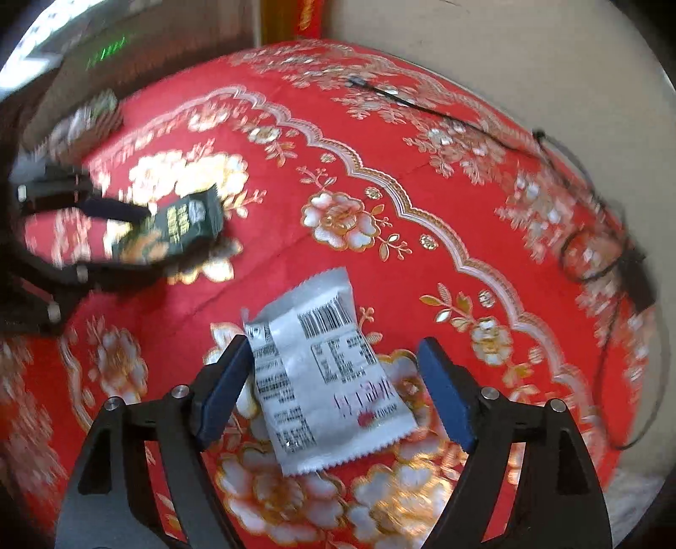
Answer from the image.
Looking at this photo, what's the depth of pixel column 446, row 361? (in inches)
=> 3.6 inches.
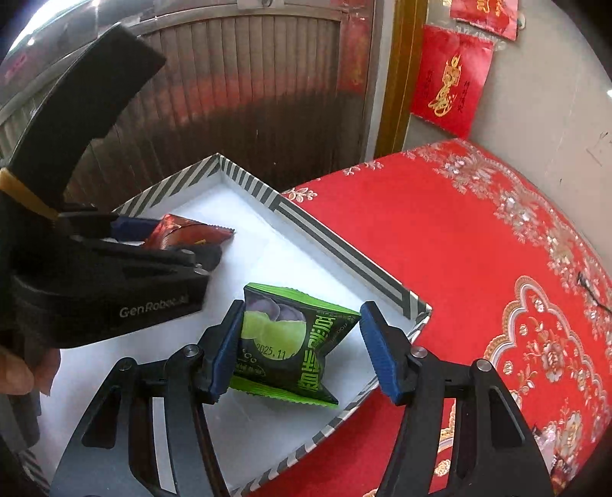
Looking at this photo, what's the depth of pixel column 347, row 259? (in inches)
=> 5.5 inches.
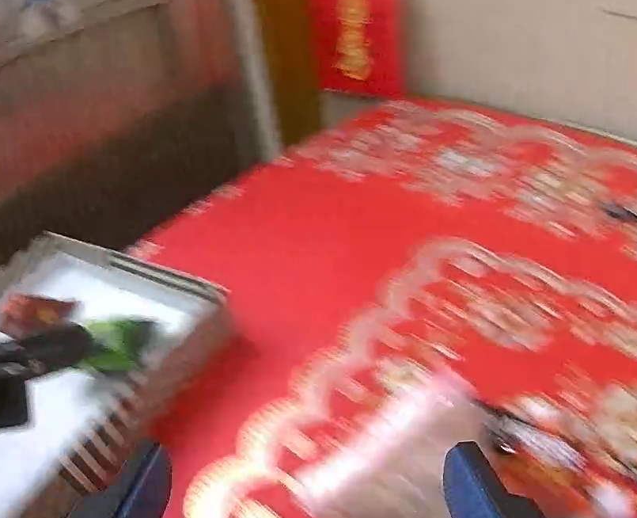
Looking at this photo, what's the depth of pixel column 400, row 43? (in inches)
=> 24.6 inches.
